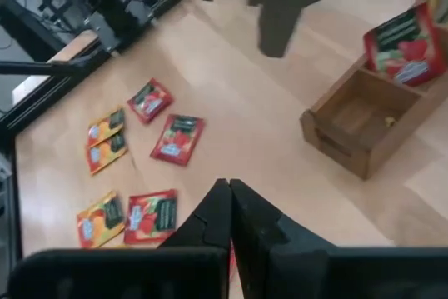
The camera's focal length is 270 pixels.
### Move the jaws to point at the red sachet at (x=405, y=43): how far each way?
Shift it 18.5 centimetres right and 6.0 centimetres up.

